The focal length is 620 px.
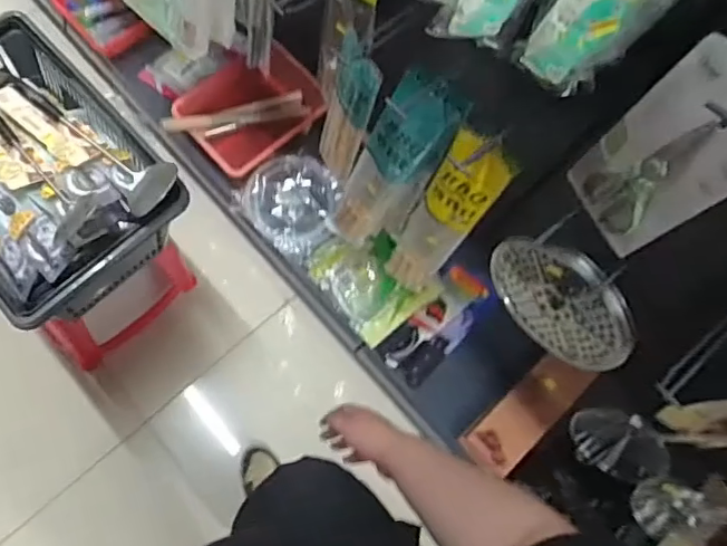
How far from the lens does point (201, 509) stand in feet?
4.52

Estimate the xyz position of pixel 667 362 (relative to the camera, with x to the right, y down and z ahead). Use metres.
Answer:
(0.428, 0.127, 1.003)

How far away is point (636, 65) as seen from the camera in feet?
2.85

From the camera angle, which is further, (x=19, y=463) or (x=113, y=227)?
(x=19, y=463)

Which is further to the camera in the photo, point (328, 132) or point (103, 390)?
point (103, 390)

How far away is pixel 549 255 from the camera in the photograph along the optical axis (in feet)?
2.79

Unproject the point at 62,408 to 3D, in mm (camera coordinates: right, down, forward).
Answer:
(-772, 350, 1505)

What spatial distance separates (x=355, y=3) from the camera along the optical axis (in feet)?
3.01

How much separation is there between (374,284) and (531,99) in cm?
48.5

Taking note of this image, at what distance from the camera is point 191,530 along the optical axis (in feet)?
4.46

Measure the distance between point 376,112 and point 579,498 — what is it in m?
0.81

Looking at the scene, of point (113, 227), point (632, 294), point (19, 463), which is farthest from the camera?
point (19, 463)

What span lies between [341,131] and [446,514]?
2.062 ft

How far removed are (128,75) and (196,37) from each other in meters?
0.55

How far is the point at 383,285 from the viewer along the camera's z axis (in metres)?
1.39

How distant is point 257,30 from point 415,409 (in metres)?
0.84

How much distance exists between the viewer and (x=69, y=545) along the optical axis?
4.279ft

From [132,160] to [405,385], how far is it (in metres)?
0.75

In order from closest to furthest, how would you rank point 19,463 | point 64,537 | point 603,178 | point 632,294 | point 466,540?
point 466,540
point 603,178
point 632,294
point 64,537
point 19,463

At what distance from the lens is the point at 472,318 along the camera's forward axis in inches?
57.56

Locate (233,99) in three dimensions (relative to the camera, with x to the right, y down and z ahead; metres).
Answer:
(-0.315, -0.418, 1.455)

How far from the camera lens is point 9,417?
4.842 feet

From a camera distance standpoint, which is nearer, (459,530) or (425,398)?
(459,530)
